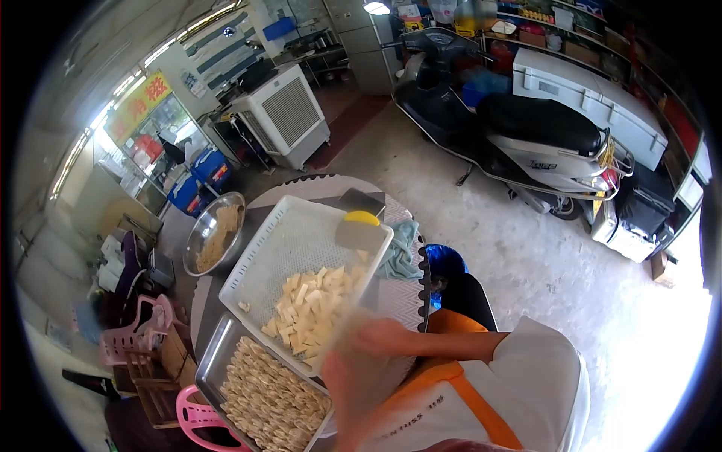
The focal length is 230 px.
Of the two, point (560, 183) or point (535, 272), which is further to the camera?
point (535, 272)

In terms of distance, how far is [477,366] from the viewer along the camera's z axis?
25.0cm

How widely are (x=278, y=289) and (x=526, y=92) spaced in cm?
170.1

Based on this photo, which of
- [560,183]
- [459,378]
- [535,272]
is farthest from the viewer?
[535,272]

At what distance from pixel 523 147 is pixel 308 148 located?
5.672 feet

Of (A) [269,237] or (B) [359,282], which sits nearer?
(B) [359,282]

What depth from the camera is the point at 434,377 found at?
0.898ft

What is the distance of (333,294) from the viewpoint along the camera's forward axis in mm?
600

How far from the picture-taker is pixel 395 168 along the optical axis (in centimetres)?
186.7

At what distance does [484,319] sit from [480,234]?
2.866 feet

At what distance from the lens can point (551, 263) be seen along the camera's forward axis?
1054 mm

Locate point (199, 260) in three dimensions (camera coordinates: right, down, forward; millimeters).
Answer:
(-696, 93, 785)

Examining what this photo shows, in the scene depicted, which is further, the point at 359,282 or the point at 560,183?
the point at 560,183

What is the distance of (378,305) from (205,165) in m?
2.129

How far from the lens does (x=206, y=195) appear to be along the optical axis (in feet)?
5.835

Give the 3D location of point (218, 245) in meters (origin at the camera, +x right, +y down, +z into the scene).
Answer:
(-0.640, 0.032, 0.859)

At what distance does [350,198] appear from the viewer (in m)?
0.785

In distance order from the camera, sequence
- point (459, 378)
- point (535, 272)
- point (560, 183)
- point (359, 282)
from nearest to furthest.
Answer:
point (459, 378) → point (359, 282) → point (560, 183) → point (535, 272)

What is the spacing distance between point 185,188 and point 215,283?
1447mm

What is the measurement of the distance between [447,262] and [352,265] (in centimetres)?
60.1

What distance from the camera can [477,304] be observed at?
2.105 feet

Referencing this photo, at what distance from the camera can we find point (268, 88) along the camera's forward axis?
140.0 centimetres

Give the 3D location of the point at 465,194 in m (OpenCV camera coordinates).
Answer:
(0.707, -0.304, 1.511)
